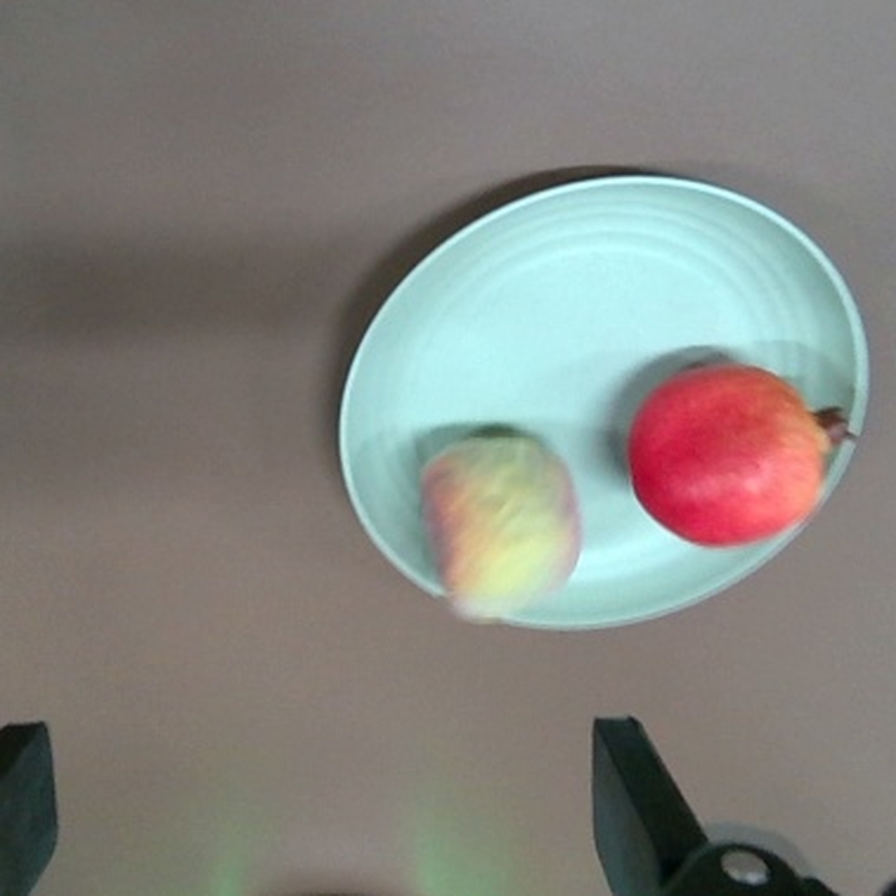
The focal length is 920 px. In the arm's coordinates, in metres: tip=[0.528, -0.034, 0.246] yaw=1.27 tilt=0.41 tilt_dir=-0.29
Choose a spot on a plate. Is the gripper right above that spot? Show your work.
Plate: at (568, 306)
Going straight down, the gripper lands at: (346, 253)
Error right in the image: about 0.092 m
Error up in the image: about -0.024 m
Image right, in the arm's axes = (cos(yaw), sin(yaw)) = (cos(1.27), sin(1.27)) = (0.296, 0.955)
Image up, in the arm's axes = (-sin(yaw), cos(yaw)) = (-0.955, 0.296)
Move = error right * image right + error up * image up = 0.092 * (0.296, 0.955) + (-0.024) * (-0.955, 0.296) = (0.050, 0.081) m
Target = tip + move = (0.528, -0.034) + (0.050, 0.081) = (0.578, 0.047) m
Distance to move = sqrt(0.050^2 + 0.081^2) = 0.095 m
Lined up (within 0.02 m)? 0.095 >= 0.02, so no
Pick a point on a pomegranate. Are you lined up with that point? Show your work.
Pomegranate: at (726, 455)
Going straight down, the gripper lands at: (346, 253)
Error right in the image: about 0.142 m
Error up in the image: about -0.056 m
Image right, in the arm's axes = (cos(yaw), sin(yaw)) = (cos(1.27), sin(1.27)) = (0.296, 0.955)
Image up, in the arm's axes = (-sin(yaw), cos(yaw)) = (-0.955, 0.296)
Move = error right * image right + error up * image up = 0.142 * (0.296, 0.955) + (-0.056) * (-0.955, 0.296) = (0.096, 0.119) m
Target = tip + move = (0.528, -0.034) + (0.096, 0.119) = (0.624, 0.085) m
Distance to move = sqrt(0.096^2 + 0.119^2) = 0.153 m
Lined up (within 0.02 m)? 0.153 >= 0.02, so no
